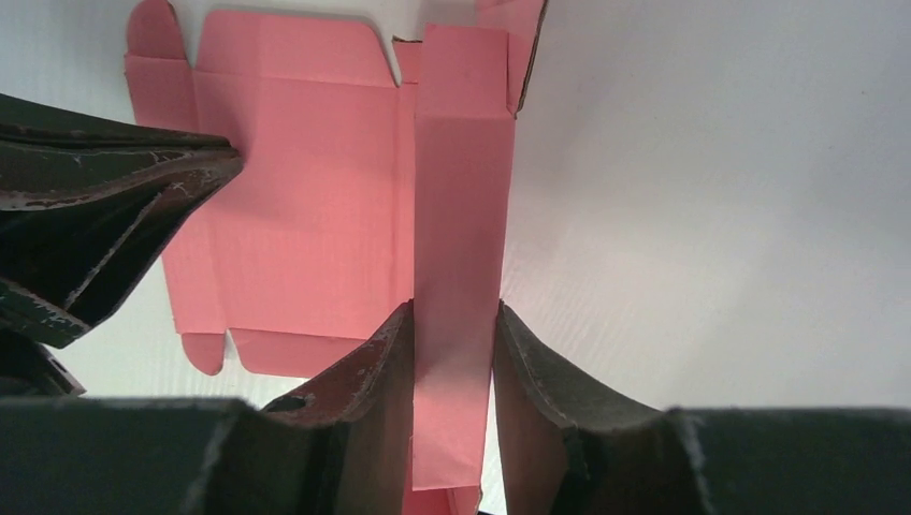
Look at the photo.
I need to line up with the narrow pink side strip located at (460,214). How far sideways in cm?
0.2 cm to the right.

